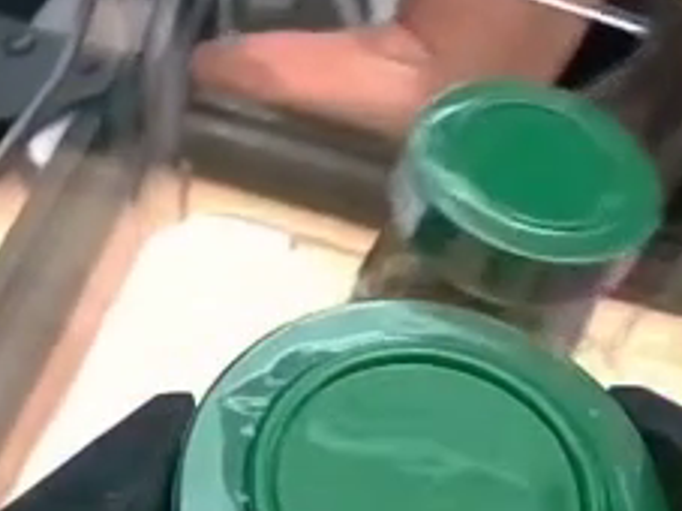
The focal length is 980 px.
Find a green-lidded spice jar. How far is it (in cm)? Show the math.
Pixel: (524, 187)
Edges: (393, 177), (646, 241)
Apparent size = √((646 - 393)² + (241 - 177)²) = 261 px
Actual size ≈ 4.6 cm
Distance = focal length · actual size / apparent size = 980 · 4.6 / 261 = 17.3 cm
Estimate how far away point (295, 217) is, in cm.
30.3
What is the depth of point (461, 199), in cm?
17.0
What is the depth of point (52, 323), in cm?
26.8
